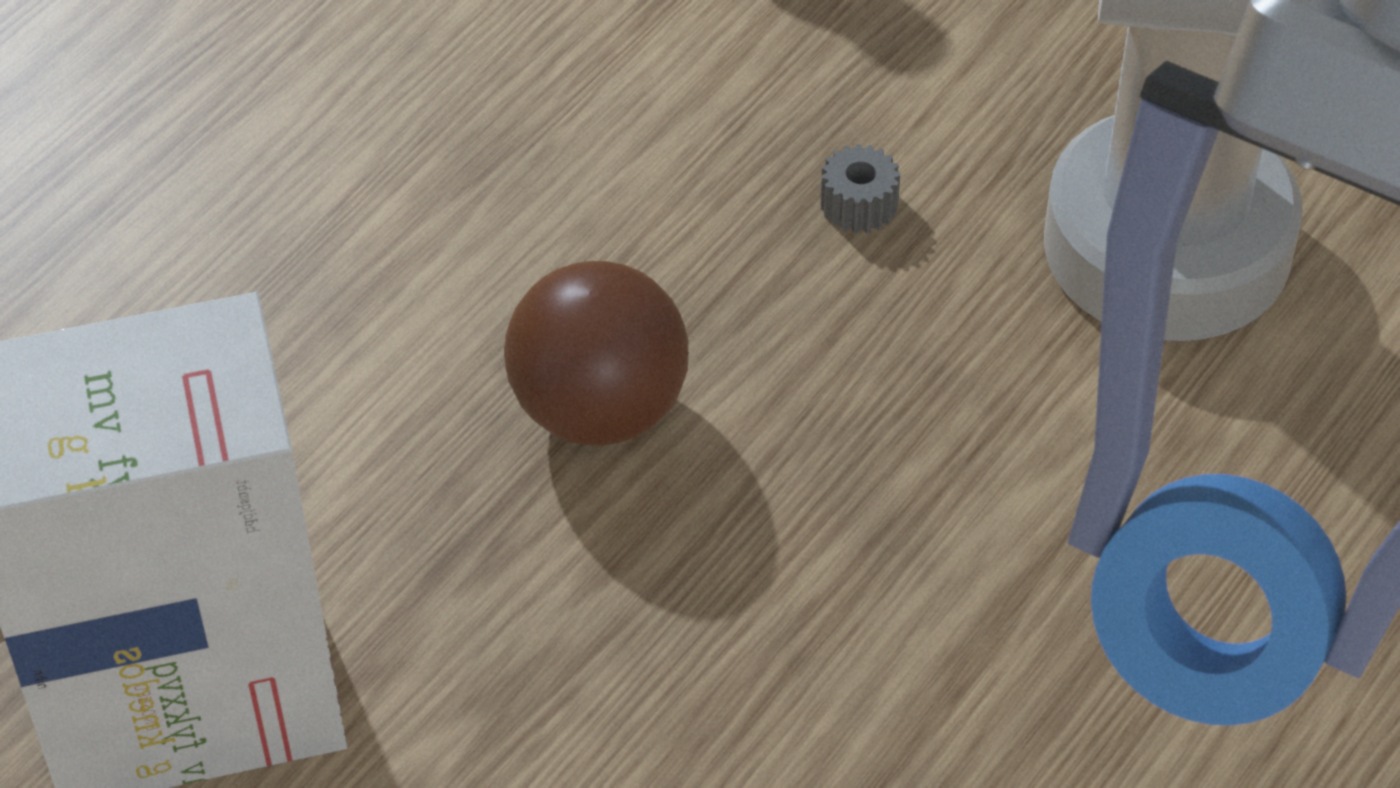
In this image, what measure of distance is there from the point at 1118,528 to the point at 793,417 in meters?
0.360

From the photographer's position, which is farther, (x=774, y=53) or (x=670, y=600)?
(x=774, y=53)

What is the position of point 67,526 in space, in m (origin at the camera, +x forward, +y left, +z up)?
(0.887, 0.187, -0.039)

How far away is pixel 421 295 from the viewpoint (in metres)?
1.143

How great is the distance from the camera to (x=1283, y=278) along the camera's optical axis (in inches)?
44.48

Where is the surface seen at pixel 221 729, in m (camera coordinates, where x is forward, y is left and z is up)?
(0.991, 0.158, -0.111)

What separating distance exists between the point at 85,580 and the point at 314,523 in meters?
0.175

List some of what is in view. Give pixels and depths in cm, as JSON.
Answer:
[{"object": "gear", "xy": [860, 188], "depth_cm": 115.1}]

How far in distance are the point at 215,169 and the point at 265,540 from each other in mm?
303

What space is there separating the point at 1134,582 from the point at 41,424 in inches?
13.37

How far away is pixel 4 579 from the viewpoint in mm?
900

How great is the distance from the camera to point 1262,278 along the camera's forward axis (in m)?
1.110

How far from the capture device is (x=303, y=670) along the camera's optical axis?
0.976 metres

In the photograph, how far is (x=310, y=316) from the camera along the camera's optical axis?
1.137 m

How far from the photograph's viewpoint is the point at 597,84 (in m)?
1.211

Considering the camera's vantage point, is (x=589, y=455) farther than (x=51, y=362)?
Yes

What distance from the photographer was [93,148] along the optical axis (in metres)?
1.190
